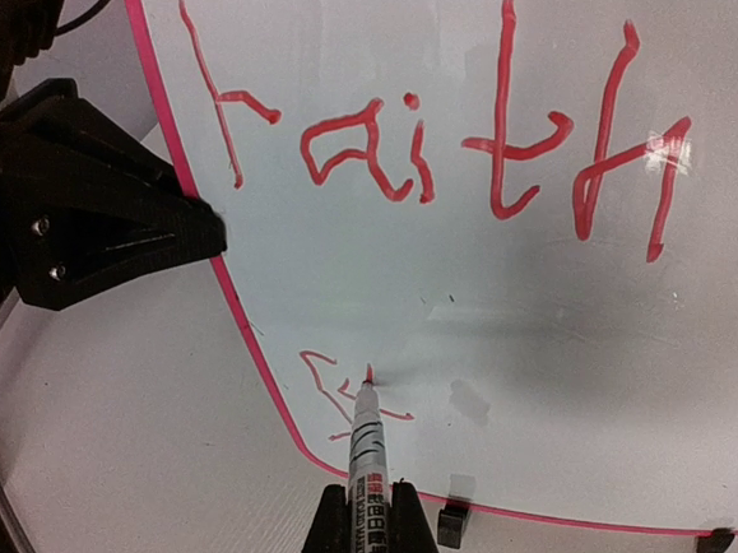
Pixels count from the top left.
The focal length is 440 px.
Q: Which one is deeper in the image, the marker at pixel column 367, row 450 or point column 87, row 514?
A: point column 87, row 514
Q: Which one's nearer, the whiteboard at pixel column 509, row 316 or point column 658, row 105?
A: point column 658, row 105
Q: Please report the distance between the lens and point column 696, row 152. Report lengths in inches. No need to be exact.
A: 3
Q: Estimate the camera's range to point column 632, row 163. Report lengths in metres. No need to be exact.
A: 0.08
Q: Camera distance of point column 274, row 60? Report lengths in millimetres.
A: 95
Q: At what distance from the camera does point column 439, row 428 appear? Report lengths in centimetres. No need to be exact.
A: 17
